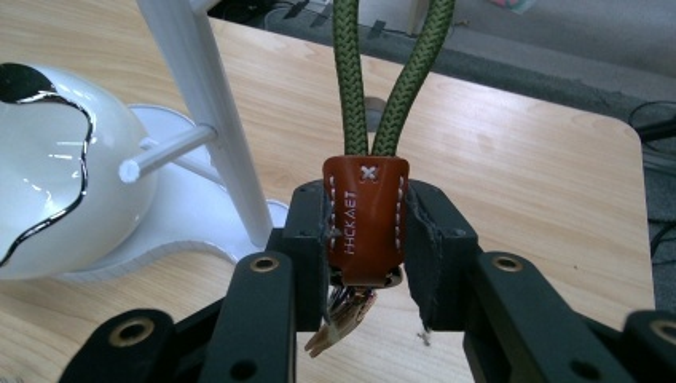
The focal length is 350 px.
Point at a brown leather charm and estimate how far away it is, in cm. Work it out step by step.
Pixel: (364, 179)
Edges: (365, 157), (365, 284)
Span in the image = 284 − 157 = 127 px
Actual span ≈ 3.2 cm
Distance = focal length × actual span ÷ span in the image = 350 × 3.2 ÷ 127 = 8.8 cm
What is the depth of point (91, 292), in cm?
25.1
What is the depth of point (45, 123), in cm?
24.7
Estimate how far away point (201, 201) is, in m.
0.276
